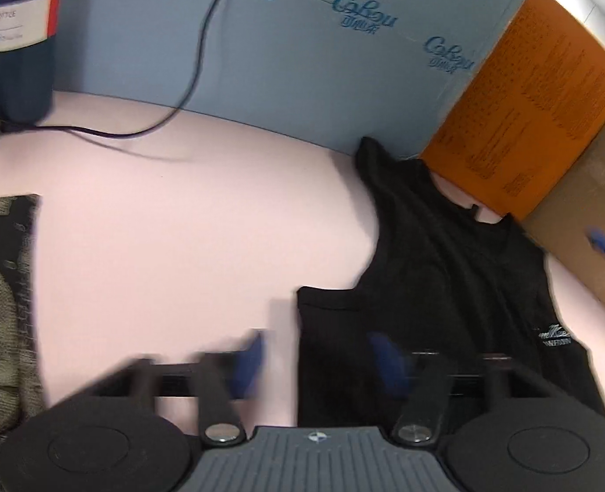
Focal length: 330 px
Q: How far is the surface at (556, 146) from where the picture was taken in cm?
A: 31 cm.
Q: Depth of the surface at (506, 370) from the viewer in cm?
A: 8 cm.
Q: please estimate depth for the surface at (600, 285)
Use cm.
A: 38 cm.
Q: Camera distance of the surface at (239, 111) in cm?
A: 31 cm.
